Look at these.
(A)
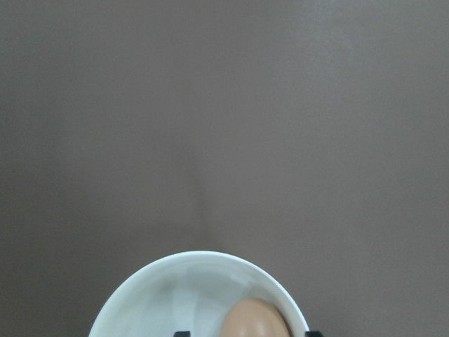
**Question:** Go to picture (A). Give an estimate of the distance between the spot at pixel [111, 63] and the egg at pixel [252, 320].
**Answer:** approximately 0.199 m

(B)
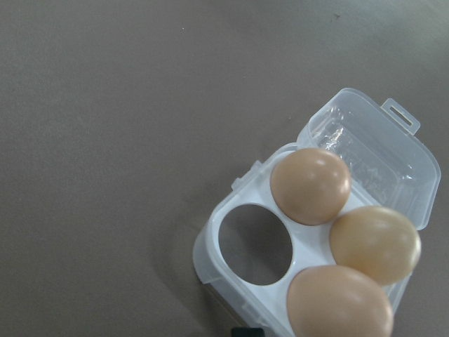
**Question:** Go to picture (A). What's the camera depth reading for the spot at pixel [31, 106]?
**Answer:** approximately 0.234 m

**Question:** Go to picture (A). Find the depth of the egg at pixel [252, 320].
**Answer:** approximately 0.181 m

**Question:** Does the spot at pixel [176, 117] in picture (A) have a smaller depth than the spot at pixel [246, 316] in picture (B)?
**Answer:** no

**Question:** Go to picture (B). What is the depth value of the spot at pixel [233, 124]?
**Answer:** approximately 0.244 m

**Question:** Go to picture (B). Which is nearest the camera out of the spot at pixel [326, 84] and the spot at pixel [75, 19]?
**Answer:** the spot at pixel [75, 19]

